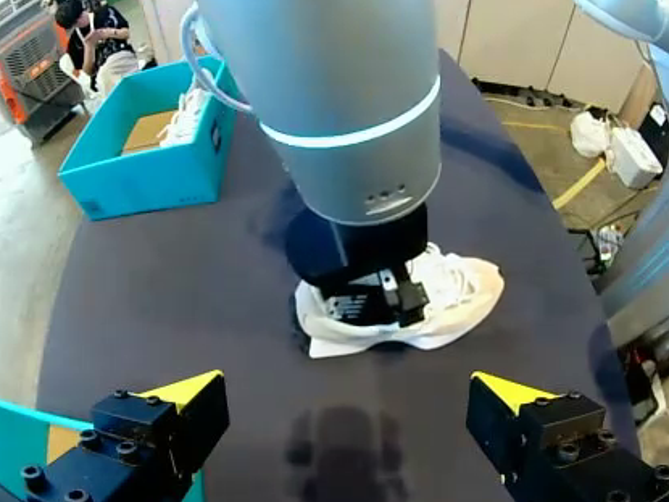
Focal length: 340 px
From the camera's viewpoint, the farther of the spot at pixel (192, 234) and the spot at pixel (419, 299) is the spot at pixel (192, 234).
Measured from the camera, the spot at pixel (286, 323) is 462 mm away.
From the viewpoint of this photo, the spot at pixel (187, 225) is 565 mm away.
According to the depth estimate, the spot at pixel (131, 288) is 495 mm from the camera.
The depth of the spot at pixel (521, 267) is 501 mm.
